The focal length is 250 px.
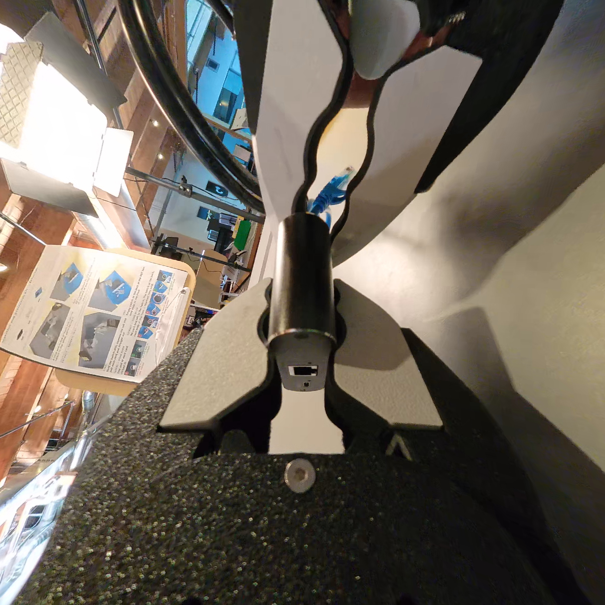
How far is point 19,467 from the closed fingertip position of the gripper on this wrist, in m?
7.380

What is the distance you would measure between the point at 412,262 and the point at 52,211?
17.709 ft

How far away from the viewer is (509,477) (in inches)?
2.08

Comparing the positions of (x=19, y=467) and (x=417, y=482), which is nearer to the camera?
(x=417, y=482)

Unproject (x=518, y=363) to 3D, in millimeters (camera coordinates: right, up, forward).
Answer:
(81, -23, 96)

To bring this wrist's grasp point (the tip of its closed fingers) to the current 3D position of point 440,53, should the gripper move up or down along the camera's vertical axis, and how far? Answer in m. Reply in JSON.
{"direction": "up", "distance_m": 0.067}

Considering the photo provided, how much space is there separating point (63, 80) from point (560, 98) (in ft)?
2.759

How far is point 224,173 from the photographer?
0.103 m

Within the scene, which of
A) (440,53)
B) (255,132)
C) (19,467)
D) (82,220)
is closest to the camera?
(440,53)

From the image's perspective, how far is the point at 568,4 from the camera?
0.114m

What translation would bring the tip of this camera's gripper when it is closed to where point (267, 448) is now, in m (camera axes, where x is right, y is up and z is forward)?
(-0.037, -0.166, 0.127)

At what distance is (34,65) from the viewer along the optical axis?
419 millimetres

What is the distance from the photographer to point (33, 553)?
463.3 centimetres

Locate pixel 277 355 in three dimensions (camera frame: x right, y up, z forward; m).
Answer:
(-0.008, -0.017, 0.083)

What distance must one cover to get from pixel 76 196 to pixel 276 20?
806 millimetres

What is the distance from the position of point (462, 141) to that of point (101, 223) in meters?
4.989

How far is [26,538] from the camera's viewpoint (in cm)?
447.1

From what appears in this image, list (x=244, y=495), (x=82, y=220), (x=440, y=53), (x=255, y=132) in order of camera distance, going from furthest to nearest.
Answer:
(x=82, y=220) → (x=255, y=132) → (x=440, y=53) → (x=244, y=495)

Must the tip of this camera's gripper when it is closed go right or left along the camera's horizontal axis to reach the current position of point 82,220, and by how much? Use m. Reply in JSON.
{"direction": "left", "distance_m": 3.052}

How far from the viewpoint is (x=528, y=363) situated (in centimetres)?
9.3

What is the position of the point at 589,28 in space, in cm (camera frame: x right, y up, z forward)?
(11.8, 11.2, 10.4)

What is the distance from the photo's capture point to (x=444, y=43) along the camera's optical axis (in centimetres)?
7.8

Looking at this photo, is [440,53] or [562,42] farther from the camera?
[562,42]

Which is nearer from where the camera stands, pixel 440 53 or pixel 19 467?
pixel 440 53

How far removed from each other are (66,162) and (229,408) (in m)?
0.836

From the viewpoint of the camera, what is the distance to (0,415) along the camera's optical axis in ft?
13.080
